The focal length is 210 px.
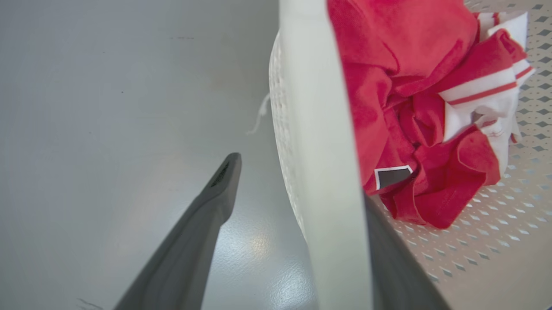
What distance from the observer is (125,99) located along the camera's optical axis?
16.1 centimetres

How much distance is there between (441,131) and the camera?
153 mm

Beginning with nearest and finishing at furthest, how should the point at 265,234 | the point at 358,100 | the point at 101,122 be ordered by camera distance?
the point at 358,100 < the point at 101,122 < the point at 265,234

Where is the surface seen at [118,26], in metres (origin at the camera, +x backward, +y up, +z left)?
(-0.151, 0.091, 0.117)

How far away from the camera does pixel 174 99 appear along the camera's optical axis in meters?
0.172

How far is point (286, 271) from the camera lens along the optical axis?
23.4 centimetres

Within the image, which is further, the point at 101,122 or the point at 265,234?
the point at 265,234

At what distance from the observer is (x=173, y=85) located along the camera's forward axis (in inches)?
6.67

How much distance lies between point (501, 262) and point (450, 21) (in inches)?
6.67

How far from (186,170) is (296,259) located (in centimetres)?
15.5

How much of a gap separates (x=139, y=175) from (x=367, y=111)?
0.591 ft

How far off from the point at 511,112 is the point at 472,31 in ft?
0.200

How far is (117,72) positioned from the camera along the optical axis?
15.7 cm

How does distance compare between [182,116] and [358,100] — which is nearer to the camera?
[358,100]

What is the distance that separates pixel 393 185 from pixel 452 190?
0.049m

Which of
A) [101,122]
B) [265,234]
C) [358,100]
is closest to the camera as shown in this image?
[358,100]

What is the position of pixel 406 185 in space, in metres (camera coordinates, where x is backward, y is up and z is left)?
(-0.168, -0.030, -0.105)

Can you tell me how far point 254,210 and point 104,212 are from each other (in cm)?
12.9

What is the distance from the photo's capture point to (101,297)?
0.599 ft

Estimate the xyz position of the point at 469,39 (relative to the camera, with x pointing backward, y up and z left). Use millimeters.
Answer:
(-128, 69, -124)

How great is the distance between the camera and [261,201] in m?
0.210

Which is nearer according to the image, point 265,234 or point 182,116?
point 182,116

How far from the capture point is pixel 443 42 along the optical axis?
119 millimetres
